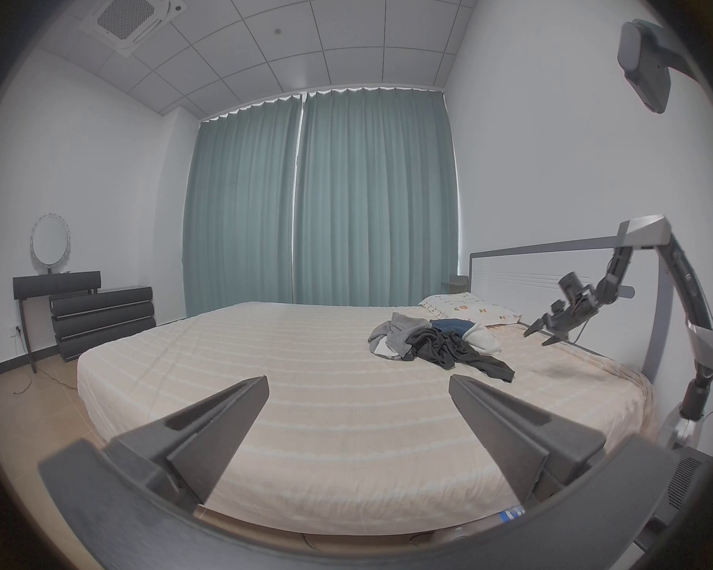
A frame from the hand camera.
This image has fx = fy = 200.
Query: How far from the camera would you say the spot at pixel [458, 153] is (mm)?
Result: About 1657 mm
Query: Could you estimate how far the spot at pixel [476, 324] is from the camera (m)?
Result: About 0.687 m
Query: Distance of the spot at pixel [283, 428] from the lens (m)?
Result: About 0.339 m
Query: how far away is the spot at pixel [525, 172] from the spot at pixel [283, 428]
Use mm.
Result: About 1527 mm
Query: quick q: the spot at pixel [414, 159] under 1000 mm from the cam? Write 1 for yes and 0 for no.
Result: 0
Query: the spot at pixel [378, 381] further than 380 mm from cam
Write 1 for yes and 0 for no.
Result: 1
